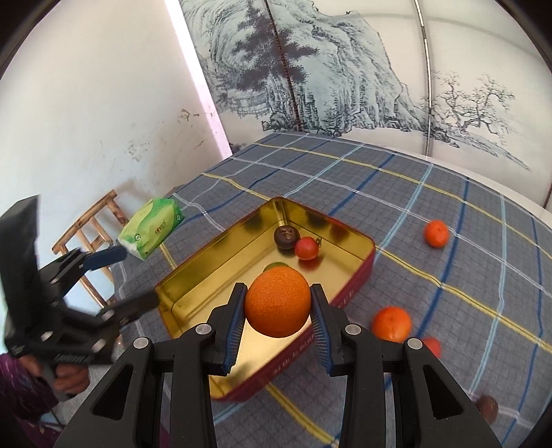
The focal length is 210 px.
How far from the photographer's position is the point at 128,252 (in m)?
0.40

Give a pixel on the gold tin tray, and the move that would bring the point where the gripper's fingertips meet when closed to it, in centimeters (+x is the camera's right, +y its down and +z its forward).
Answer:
[214,276], offset (-9.3, 2.7, 17.1)

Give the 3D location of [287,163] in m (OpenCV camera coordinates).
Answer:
(0.028, -0.179, 0.521)

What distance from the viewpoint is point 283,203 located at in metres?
0.33

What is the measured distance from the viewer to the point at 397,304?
0.682 ft

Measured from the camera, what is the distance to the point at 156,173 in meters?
0.94

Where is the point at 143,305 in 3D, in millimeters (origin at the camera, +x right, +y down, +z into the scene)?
(-102, 56, 133)

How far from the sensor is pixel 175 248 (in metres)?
0.34

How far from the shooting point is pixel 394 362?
0.203 feet

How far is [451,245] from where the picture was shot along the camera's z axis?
23.8 cm

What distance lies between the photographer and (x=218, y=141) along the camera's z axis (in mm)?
1131

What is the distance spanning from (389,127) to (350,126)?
0.14m

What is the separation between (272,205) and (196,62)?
103.1cm

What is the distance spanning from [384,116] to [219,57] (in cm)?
75.7

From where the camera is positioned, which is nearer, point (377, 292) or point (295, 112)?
point (377, 292)

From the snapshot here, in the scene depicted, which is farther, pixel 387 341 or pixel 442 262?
pixel 442 262

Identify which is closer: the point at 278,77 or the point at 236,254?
the point at 236,254

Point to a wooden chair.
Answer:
[86,224]

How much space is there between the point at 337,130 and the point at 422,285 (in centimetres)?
65.1
